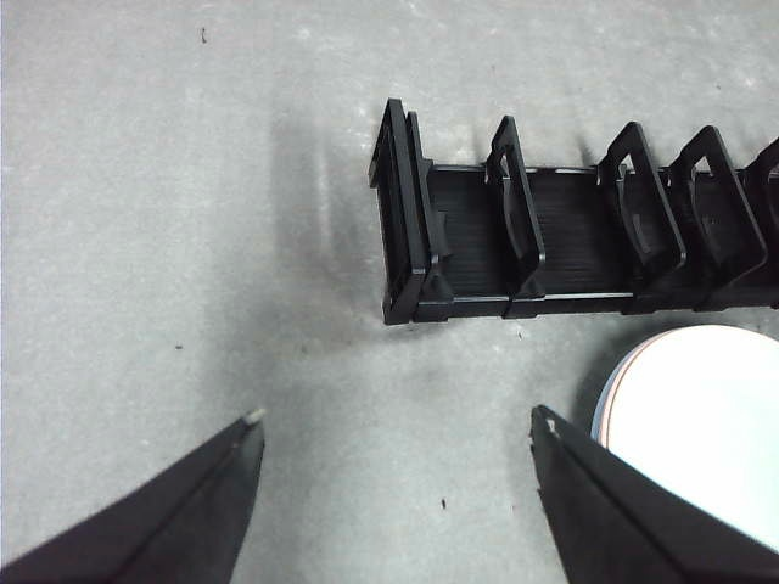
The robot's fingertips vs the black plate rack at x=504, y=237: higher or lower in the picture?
lower
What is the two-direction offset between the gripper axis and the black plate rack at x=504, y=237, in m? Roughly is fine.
0.07 m to the right, then 0.03 m down
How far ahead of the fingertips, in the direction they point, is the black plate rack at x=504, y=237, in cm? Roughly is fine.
27 cm
